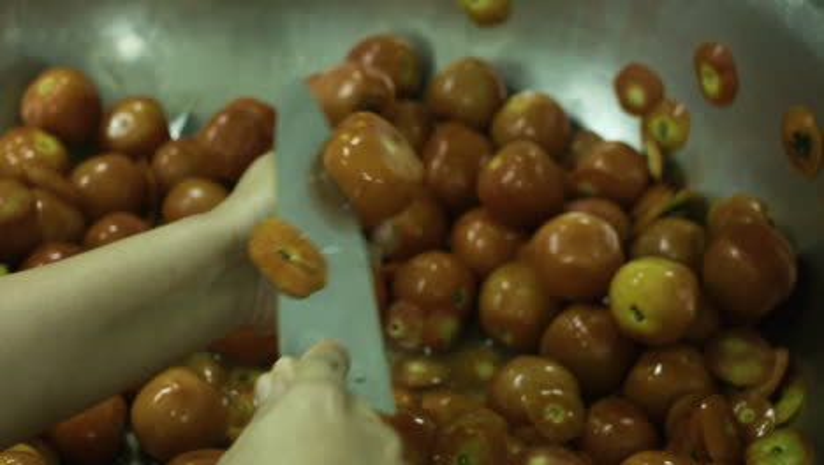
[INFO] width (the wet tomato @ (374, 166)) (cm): 4.9
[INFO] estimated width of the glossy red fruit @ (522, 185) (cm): 5.5
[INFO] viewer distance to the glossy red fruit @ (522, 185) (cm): 92.5
